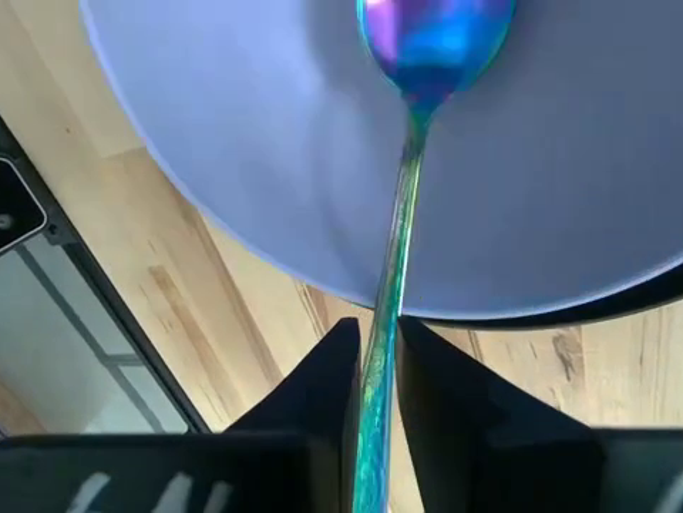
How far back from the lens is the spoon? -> 13.3 centimetres.
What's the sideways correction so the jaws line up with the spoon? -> Right by 1.7 centimetres.
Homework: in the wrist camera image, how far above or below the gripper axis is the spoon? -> Up by 6.8 centimetres.
